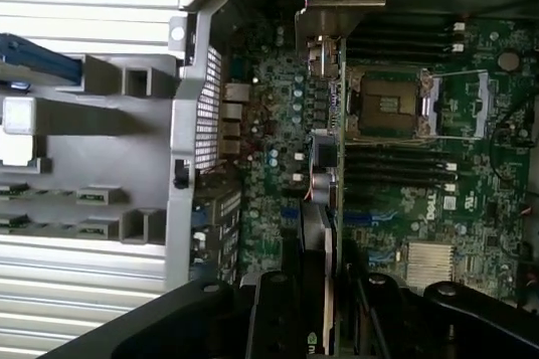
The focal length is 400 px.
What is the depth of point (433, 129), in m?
0.381
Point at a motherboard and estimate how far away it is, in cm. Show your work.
Location: (430, 213)
Edge pixels: (239, 147), (528, 160)
Apparent size = √((528 - 239)² + (160 - 147)²) = 289 px
Physical size ≈ 28.8 cm
Depth = focal length · physical size / apparent size = 400 · 28.8 / 289 = 39.9 cm
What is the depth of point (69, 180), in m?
0.443
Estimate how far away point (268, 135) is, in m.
0.407
